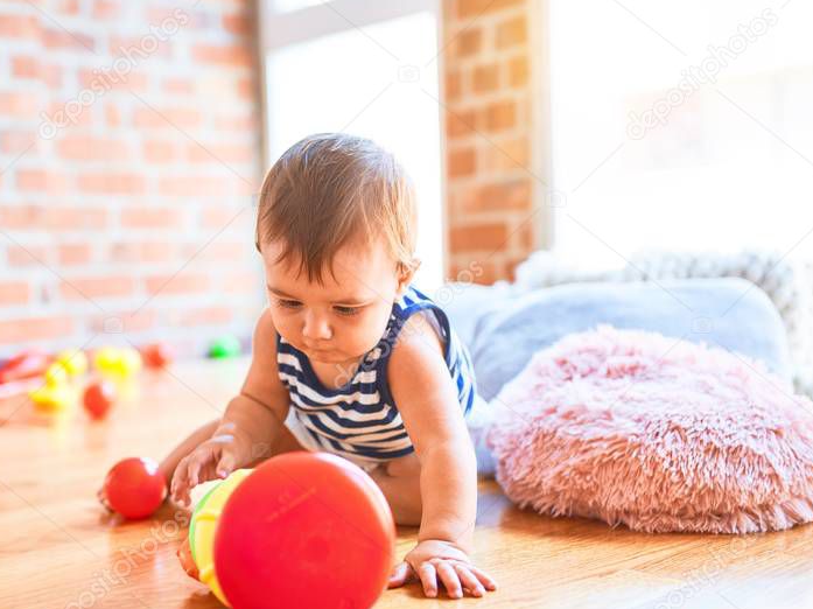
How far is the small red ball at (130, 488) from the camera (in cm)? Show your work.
Edges: (101, 489), (166, 489)
Physical span: about 8.0 cm
Span in the image = 166 - 101 = 65 px
Focal length: about 1060 px
Depth = focal length * physical span / span in the image = 1060 * 8.0 / 65 = 130.5 cm
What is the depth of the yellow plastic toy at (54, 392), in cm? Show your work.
Edges: (28, 395), (73, 395)
Physical span: about 9.9 cm
Span in the image = 73 - 28 = 45 px
Depth = focal length * physical span / span in the image = 1060 * 9.9 / 45 = 233.2 cm
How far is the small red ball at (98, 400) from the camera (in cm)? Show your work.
Edges: (97, 381), (97, 420)
Physical span: about 7.9 cm
Span in the image = 420 - 381 = 39 px
Depth = focal length * physical span / span in the image = 1060 * 7.9 / 39 = 214.7 cm
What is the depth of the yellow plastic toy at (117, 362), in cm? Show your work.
Edges: (92, 361), (141, 363)
Physical span: about 12.9 cm
Span in the image = sqrt((141 - 92)^2 + (363 - 361)^2) = 49 px
Depth = focal length * physical span / span in the image = 1060 * 12.9 / 49 = 279.1 cm
